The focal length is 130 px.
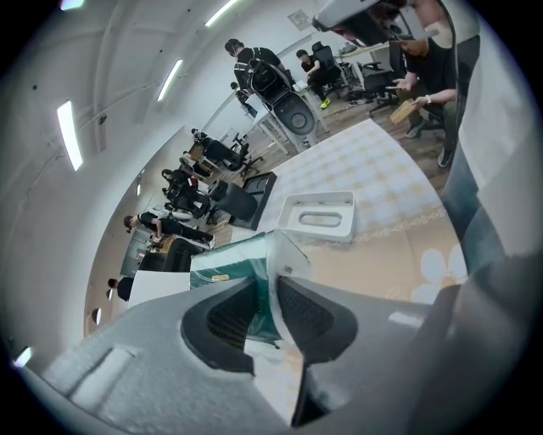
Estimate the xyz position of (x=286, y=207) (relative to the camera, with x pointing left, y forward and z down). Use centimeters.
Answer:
(-6.0, 43.8, -2.6)

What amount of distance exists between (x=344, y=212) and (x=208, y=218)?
9.846 ft

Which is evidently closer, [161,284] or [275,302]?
[275,302]

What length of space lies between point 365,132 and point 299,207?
1.352 ft

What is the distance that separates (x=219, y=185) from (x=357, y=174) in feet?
1.66

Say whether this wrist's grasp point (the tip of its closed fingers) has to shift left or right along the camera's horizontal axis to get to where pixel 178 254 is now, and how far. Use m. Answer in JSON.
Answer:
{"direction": "left", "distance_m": 0.466}

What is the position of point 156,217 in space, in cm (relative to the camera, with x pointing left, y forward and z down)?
(177.6, 165.4, 4.4)

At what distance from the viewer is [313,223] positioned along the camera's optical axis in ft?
1.27

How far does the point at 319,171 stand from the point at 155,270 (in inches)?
34.73

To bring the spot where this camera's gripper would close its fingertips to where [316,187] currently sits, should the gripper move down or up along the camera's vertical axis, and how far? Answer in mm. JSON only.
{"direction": "up", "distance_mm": 154}

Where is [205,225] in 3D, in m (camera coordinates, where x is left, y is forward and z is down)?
(1.564, 2.991, 0.259)

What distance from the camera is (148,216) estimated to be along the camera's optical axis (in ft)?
5.14

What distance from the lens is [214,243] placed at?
235.0cm

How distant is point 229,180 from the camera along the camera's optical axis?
3.36 metres

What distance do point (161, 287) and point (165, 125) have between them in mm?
5223

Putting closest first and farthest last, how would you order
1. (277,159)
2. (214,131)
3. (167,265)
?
(167,265), (277,159), (214,131)

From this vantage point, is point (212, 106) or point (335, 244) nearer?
point (335, 244)

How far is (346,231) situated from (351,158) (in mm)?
271

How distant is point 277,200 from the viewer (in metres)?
0.55

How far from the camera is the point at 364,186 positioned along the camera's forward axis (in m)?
0.32

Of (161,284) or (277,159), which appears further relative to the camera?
(277,159)

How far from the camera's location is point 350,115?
5.069 ft

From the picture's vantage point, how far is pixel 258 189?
64.2 cm

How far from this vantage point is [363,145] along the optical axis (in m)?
0.37

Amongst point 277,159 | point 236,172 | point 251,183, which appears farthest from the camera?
point 236,172

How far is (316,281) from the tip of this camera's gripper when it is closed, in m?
0.26

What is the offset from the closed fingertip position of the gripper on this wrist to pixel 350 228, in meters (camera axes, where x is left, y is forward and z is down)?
(-0.172, 0.145, -0.025)
